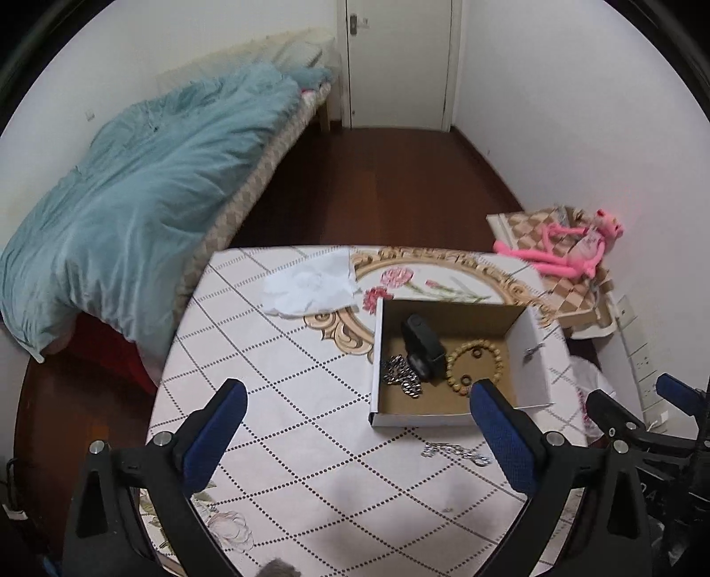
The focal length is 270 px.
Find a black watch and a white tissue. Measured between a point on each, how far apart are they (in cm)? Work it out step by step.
Black watch: at (422, 346), depth: about 27.0 cm
White tissue: at (311, 284), depth: about 36.7 cm
Gap across the image: about 14.6 cm
Depth gap = 36.7 - 27.0 = 9.7 cm
Straight-line distance = sqrt(gap across the image^2 + depth gap^2) = sqrt(14.6^2 + 9.7^2) = 17.5 cm
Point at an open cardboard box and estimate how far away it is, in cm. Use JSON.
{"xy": [535, 355], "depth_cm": 24.1}
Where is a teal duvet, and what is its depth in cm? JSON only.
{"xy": [133, 200], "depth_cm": 29.2}
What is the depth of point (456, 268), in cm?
39.2
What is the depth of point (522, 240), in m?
0.750
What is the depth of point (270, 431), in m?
0.260
